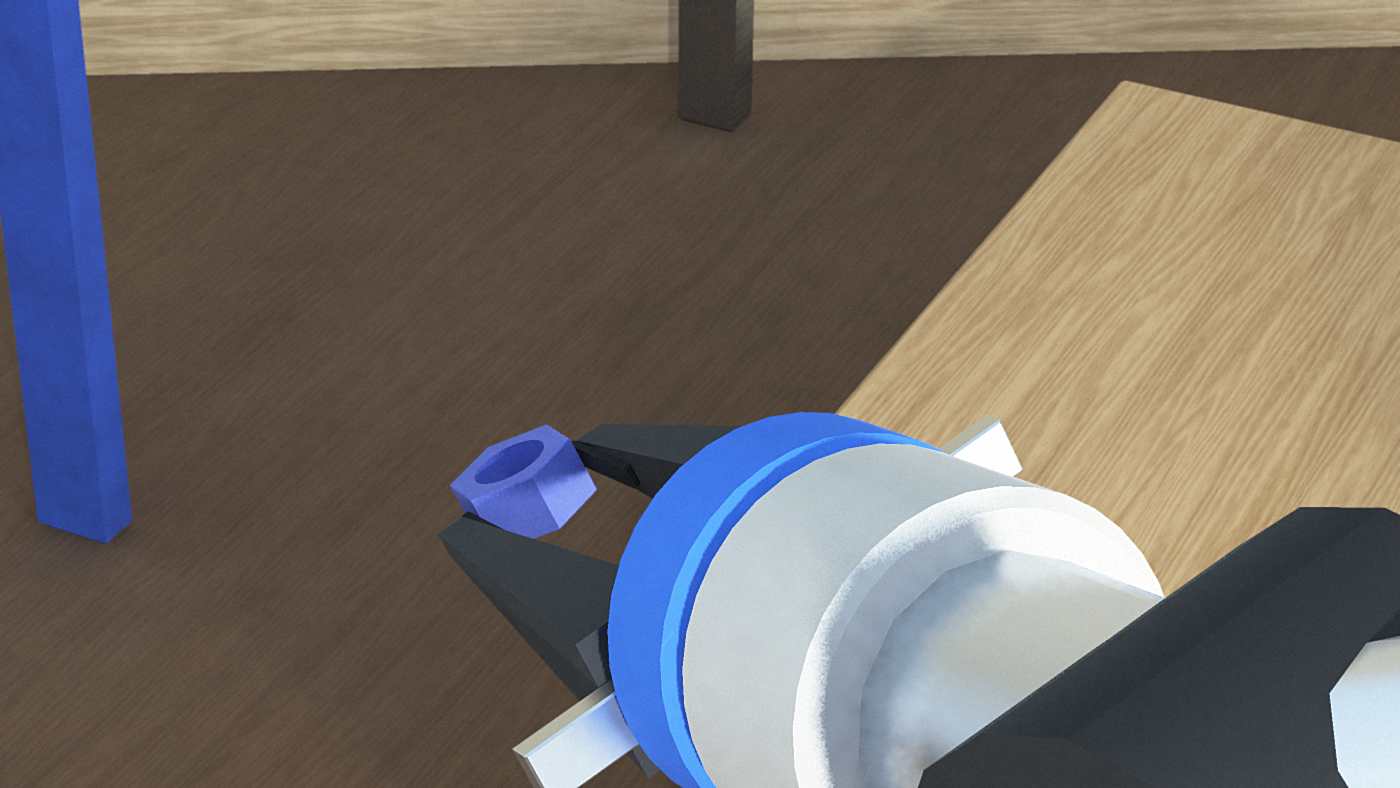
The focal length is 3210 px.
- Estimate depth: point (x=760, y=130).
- 2.80 m
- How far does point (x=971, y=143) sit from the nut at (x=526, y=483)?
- 2.12 m
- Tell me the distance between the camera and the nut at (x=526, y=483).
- 0.69 m
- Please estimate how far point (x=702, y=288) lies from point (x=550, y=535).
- 0.36 m
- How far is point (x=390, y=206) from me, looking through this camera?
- 2.68 m
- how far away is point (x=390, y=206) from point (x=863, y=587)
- 2.19 m
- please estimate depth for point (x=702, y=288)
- 2.57 m
